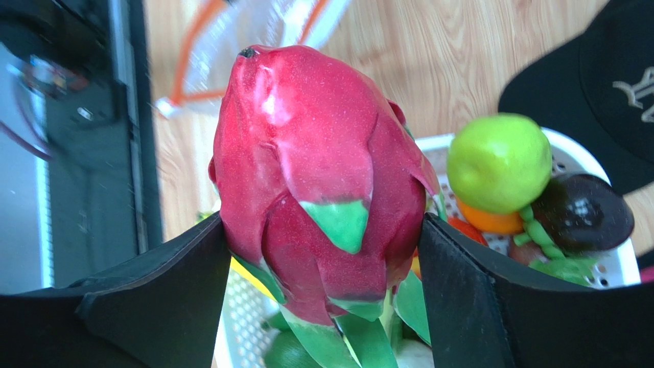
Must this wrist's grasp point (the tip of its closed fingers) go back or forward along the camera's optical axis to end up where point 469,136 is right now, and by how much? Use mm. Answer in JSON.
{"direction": "forward", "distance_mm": 88}

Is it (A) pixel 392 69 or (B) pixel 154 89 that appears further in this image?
(B) pixel 154 89

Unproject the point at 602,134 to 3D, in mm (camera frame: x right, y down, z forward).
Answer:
(270, -47, 315)

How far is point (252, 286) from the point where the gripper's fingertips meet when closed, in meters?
0.238

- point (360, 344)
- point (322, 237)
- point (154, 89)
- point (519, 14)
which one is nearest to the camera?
point (322, 237)

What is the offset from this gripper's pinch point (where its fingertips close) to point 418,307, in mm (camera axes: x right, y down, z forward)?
(47, 43, 10)

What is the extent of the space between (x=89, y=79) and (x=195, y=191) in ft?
0.687

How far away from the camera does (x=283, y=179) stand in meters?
0.105

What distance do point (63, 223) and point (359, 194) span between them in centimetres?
46.8

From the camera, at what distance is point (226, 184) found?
11.4 cm

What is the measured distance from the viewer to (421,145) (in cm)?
28.7

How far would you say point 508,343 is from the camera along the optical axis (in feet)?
0.232

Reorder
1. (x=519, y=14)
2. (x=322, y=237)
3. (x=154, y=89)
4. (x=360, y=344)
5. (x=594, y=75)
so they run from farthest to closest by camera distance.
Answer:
(x=154, y=89) > (x=519, y=14) > (x=594, y=75) > (x=360, y=344) > (x=322, y=237)

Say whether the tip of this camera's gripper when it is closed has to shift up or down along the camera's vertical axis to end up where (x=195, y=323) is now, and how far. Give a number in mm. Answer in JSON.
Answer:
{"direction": "down", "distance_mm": 28}

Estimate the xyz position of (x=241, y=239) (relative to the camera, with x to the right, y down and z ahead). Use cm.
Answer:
(-2.8, 2.0, 11.6)

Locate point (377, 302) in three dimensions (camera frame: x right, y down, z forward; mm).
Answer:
(19, 42, 116)

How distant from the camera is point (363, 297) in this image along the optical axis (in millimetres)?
113

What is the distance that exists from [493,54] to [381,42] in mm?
126

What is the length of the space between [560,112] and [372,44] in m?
0.213

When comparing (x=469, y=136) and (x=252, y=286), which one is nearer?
(x=469, y=136)

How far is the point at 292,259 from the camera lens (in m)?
0.111

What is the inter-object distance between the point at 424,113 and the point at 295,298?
30.9 cm

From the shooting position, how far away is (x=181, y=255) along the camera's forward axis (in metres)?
0.097

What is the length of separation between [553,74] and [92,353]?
16.70 inches

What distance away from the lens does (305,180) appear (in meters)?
0.105

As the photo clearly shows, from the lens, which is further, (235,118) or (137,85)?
(137,85)

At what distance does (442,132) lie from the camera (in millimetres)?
371
